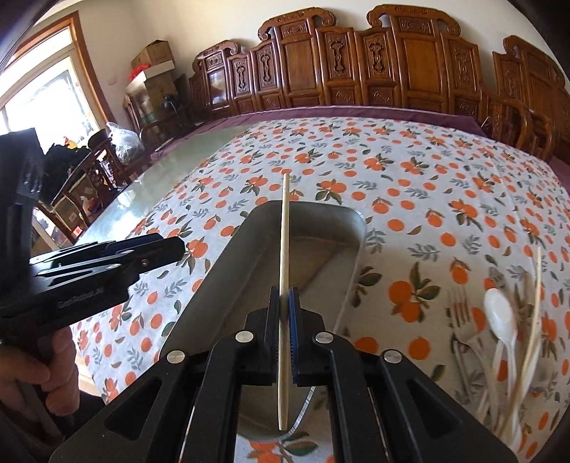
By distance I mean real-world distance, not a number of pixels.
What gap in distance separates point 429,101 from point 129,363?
140.1 centimetres

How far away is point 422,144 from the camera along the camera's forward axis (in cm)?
36.5

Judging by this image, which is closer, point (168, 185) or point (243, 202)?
point (243, 202)

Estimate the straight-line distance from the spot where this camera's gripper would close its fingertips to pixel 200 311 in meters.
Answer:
0.095

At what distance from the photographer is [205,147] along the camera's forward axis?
64.0 cm

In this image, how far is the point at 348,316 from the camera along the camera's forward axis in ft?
0.608

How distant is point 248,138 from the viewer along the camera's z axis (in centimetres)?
58.5

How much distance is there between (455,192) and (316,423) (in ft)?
1.127

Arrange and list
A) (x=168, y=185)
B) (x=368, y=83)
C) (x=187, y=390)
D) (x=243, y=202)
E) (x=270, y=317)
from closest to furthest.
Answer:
(x=187, y=390)
(x=270, y=317)
(x=243, y=202)
(x=168, y=185)
(x=368, y=83)

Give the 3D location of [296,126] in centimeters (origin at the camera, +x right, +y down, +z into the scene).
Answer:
(3.5, -32.2, 56.3)

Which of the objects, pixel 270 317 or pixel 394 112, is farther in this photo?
pixel 394 112

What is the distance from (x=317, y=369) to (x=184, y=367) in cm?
4.6

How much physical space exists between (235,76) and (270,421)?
1761 mm

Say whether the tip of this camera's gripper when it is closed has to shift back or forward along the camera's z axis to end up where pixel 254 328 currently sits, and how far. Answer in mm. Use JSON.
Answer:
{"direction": "back", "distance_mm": 41}

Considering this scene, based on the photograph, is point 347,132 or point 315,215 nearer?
point 315,215

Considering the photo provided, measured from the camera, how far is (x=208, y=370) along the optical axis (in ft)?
0.197

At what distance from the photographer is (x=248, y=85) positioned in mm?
1237

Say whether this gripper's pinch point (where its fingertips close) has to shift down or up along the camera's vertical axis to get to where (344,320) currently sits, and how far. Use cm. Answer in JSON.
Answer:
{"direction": "down", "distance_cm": 3.4}

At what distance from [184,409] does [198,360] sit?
0.073 feet

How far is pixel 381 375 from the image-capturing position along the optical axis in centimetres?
6.1

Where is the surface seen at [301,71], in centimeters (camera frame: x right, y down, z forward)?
(10.9, -101.0, 102.2)

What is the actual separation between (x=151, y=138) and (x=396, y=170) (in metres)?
1.728

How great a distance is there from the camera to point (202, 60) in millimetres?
1235

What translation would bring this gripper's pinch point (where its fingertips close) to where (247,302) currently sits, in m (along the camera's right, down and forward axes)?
(-0.039, 0.028, 0.092)

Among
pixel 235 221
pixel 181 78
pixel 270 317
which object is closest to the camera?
pixel 270 317

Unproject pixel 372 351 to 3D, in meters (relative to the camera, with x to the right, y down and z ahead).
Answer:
(0.075, 0.094, 0.157)

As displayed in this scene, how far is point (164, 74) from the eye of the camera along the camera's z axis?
127.8 centimetres
